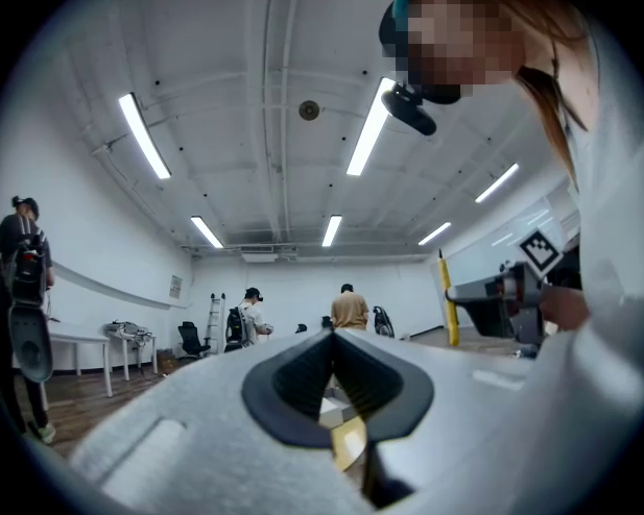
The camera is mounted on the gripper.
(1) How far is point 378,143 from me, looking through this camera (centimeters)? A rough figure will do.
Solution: Estimated at 209 cm.
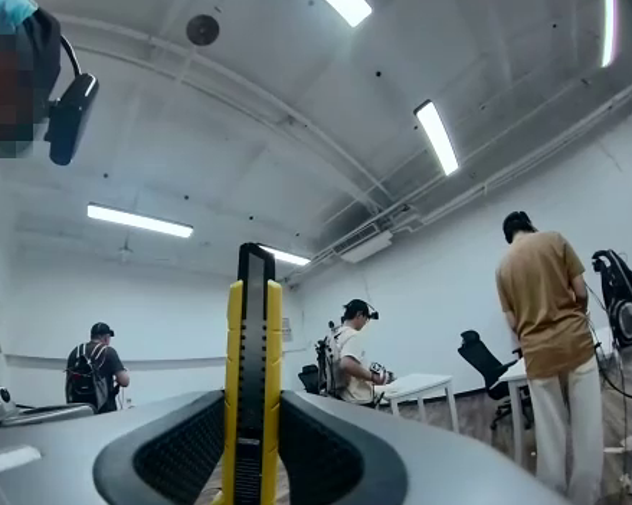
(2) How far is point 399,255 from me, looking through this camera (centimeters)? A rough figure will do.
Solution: Estimated at 369 cm.
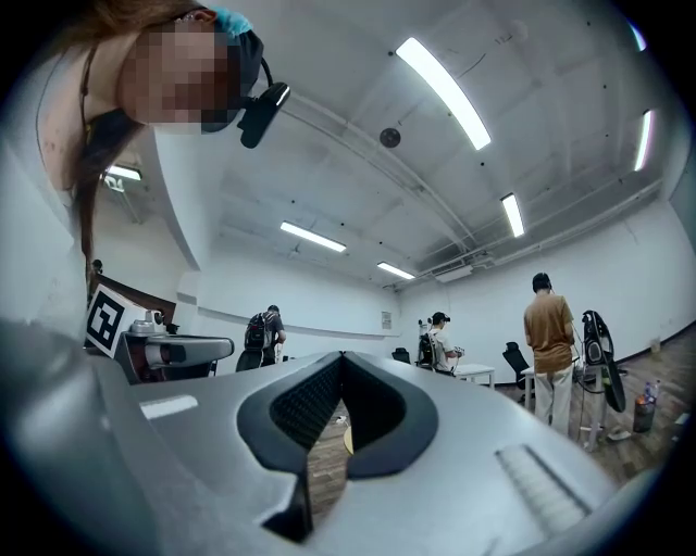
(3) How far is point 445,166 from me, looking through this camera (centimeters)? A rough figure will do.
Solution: Estimated at 193 cm.
